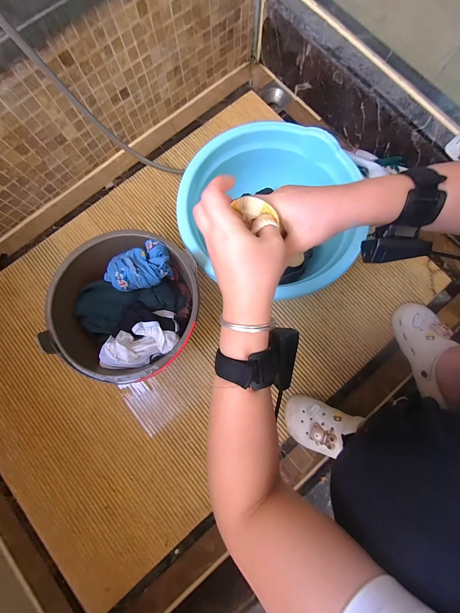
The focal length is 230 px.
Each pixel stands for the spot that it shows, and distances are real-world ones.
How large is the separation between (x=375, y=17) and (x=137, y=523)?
1.669m

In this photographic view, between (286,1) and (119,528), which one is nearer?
(119,528)

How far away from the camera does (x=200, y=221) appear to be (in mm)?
242

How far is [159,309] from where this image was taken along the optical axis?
47.1 centimetres

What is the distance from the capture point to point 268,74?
2.419 feet

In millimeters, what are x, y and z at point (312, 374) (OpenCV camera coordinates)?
(198, 163, 567)

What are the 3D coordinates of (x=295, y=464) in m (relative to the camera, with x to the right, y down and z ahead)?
(0.148, 0.360, 0.536)

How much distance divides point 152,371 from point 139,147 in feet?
2.235

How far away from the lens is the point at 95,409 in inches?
21.83

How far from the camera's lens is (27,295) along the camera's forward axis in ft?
1.965

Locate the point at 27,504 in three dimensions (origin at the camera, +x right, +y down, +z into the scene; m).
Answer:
(-0.445, 0.434, 0.516)

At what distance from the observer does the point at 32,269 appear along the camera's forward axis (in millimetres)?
611

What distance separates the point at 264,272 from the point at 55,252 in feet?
2.104

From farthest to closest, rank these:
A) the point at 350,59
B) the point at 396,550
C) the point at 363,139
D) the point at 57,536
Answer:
the point at 363,139 > the point at 350,59 > the point at 57,536 > the point at 396,550

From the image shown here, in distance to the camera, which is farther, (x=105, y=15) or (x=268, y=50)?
(x=268, y=50)

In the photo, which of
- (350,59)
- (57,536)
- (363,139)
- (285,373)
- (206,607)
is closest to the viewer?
(285,373)

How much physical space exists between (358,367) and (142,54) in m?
0.889

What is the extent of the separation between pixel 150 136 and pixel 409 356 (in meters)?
0.917

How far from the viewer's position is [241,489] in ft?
0.660

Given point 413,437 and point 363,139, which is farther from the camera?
point 363,139

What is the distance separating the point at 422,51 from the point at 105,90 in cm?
108.4

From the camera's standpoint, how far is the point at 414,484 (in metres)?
0.428

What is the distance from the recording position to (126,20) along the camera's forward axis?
1.551 feet
